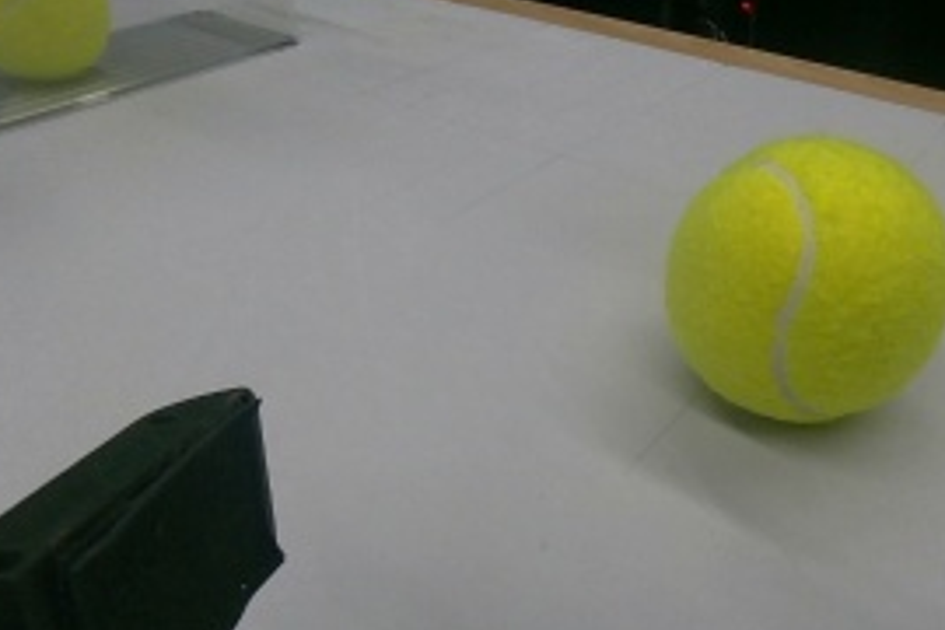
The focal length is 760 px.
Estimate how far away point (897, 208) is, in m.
0.155
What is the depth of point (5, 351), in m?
0.209
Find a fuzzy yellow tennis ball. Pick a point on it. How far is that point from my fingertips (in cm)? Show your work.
Where the fingertips would meet: pixel (635, 450), depth ≈ 11.2 cm
Fuzzy yellow tennis ball: pixel (810, 278), depth ≈ 15.2 cm
Ahead = object depth − fingertip depth = 15.2 − 11.2 = 4.0 cm
Right of the fingertips ≈ 3.8 cm
Down from the fingertips ≈ -3.1 cm
Total distance = √(ahead² + right² + down²) = √(4.0² + 3.8² + (-3.1)²) = 6.3 cm
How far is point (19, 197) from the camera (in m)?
0.276
